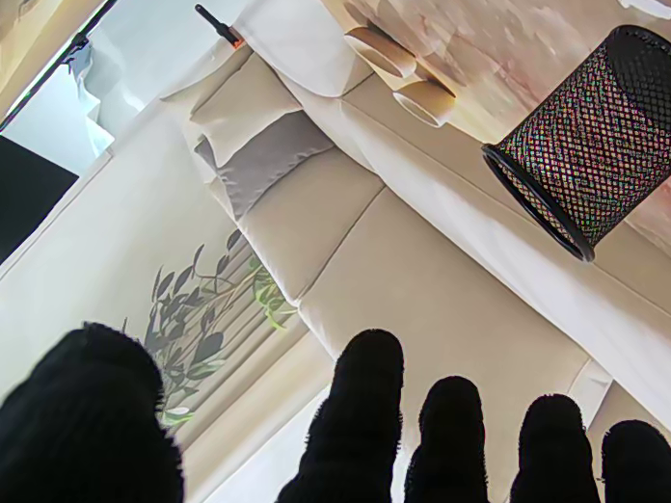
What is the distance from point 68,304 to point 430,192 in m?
0.71

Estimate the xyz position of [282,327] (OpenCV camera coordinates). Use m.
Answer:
(-0.070, 0.107, 0.753)

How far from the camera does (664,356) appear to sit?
1.526ft

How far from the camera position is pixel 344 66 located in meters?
0.96

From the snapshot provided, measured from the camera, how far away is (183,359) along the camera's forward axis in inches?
32.19

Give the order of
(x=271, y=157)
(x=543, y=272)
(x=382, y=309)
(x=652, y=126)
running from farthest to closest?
(x=271, y=157) → (x=382, y=309) → (x=543, y=272) → (x=652, y=126)

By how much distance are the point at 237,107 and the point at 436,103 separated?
417mm

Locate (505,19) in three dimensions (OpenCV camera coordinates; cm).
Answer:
(13.1, -17.7, 39.9)

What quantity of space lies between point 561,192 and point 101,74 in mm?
2876

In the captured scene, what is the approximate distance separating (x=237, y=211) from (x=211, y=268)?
102 mm

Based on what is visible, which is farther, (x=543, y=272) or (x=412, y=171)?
(x=412, y=171)

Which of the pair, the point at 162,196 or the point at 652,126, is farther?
the point at 162,196

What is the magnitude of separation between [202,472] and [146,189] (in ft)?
1.94

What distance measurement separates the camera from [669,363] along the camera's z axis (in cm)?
45.9

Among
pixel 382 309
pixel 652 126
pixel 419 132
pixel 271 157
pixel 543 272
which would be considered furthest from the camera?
pixel 271 157

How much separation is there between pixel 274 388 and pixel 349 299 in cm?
15.5

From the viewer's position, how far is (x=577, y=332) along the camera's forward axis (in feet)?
1.70

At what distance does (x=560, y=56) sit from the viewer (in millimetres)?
364

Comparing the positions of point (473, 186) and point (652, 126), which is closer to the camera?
point (652, 126)

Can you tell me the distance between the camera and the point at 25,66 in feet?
6.98

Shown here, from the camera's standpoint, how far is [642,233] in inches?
20.86

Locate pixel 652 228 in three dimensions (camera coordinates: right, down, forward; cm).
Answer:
(31.6, -2.4, 48.7)

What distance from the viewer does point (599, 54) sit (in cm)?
28.1
